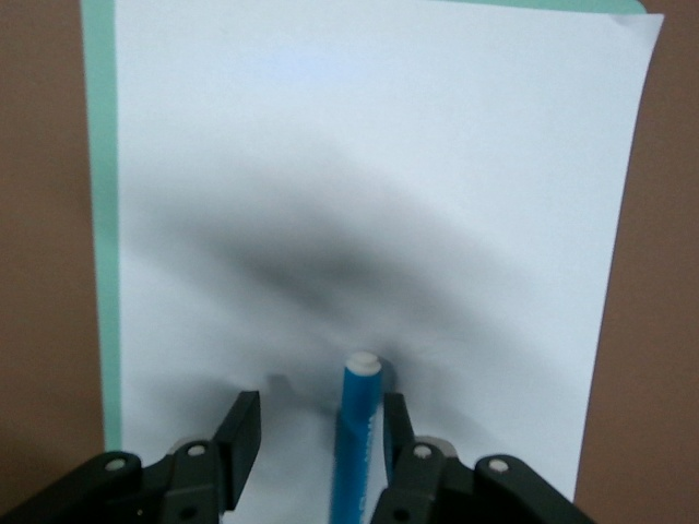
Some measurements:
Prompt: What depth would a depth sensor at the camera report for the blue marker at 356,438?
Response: about 18.1 cm

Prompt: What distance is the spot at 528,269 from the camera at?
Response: about 18.1 cm

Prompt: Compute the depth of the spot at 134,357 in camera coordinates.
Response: about 18.5 cm

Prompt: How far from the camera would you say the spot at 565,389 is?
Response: about 19.0 cm

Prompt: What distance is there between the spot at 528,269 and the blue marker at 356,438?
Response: about 10.3 cm

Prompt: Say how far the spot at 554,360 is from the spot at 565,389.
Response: about 1.5 cm

